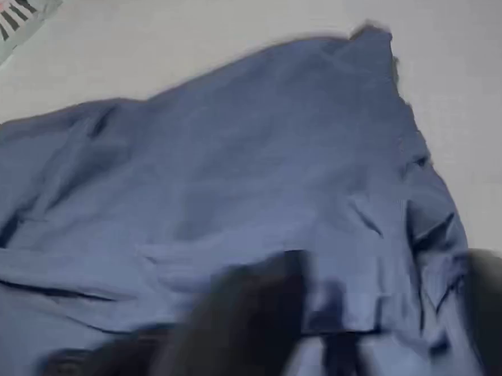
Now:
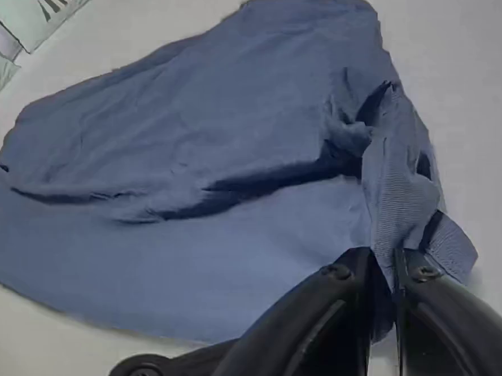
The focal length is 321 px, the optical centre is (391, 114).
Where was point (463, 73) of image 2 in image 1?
out of view
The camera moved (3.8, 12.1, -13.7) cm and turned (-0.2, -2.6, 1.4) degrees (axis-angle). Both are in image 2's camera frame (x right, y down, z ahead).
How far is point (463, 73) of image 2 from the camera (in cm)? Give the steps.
Same point in image 1: out of view, so can't triangulate
Depth by eye ≈ 28.1 cm
